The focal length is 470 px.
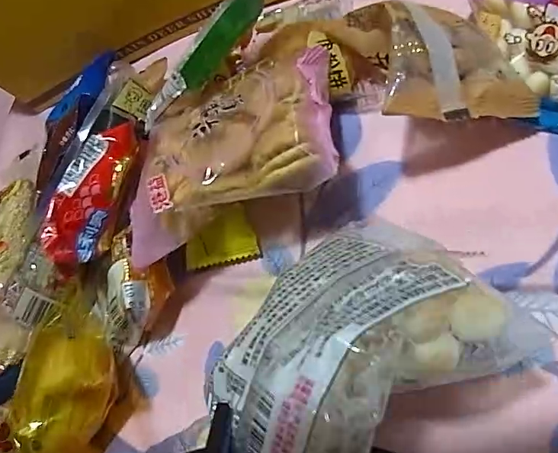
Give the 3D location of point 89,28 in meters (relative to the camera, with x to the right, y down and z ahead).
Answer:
(-0.138, -0.151, 0.307)

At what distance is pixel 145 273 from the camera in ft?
0.662

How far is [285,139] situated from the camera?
0.166 m

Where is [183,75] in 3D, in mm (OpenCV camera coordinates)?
(-39, -64, 186)

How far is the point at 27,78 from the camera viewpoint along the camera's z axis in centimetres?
35.4

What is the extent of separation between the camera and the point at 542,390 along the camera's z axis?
137 mm

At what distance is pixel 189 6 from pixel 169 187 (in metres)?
0.174

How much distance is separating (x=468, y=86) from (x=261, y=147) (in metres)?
0.082

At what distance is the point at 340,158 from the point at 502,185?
0.249ft

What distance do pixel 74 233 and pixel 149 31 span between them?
192 millimetres

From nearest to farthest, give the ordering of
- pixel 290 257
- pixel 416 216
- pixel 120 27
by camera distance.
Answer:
pixel 416 216 → pixel 290 257 → pixel 120 27

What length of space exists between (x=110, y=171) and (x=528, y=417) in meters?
0.190

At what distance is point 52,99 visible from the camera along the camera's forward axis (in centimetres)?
38.5

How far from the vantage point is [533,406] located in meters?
0.137

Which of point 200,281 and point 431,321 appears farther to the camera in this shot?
point 200,281

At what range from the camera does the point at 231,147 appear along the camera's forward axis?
0.585 ft

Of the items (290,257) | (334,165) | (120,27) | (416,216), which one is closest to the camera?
(334,165)

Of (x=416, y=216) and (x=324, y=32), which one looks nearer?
(x=416, y=216)

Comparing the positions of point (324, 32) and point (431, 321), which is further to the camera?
point (324, 32)

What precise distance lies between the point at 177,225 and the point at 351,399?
0.122 meters

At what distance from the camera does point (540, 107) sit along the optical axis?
167 millimetres

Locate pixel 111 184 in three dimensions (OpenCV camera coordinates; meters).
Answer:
(-0.071, -0.020, 0.192)

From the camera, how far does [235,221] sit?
0.216 metres
